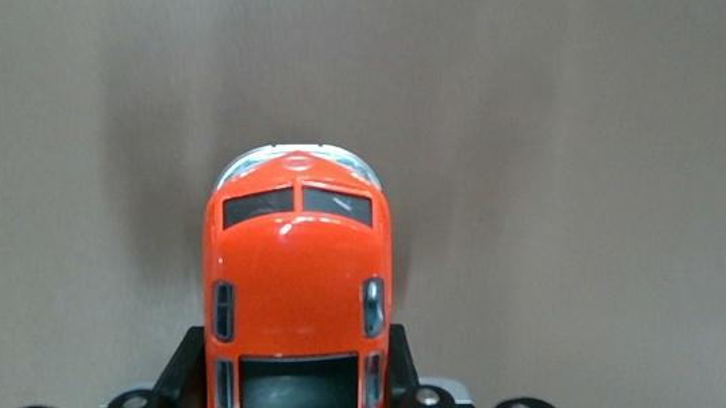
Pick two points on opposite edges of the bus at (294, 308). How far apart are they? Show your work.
True size ≈ 4.3 cm
Edges: (205, 308), (390, 308)
Apparent size = 390 − 205 = 185 px
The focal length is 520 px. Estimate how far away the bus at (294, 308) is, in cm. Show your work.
Depth = focal length × true size / apparent size = 520 × 4.3 / 185 = 12.1 cm
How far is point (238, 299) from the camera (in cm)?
11.7
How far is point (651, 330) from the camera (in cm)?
18.5
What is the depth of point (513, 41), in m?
0.167
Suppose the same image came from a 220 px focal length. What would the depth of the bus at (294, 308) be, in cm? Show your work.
Depth = focal length × true size / apparent size = 220 × 4.3 / 185 = 5.1 cm
